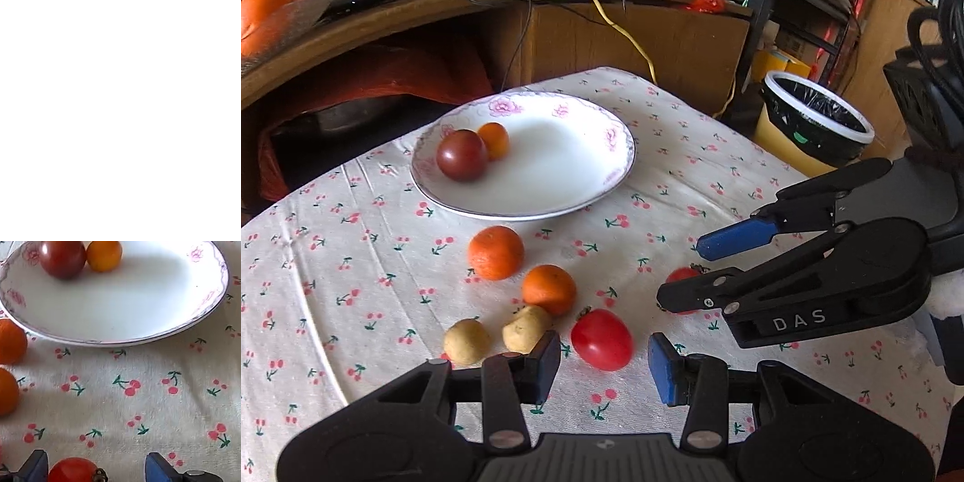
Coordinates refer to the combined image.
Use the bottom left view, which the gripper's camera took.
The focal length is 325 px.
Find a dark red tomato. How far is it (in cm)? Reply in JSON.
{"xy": [63, 255], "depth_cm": 24.9}
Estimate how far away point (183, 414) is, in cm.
19.1
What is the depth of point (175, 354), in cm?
21.9
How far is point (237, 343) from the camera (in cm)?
21.9
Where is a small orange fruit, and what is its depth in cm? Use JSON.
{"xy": [104, 252], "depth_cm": 26.1}
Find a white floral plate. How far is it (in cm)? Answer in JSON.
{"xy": [176, 308], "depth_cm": 23.6}
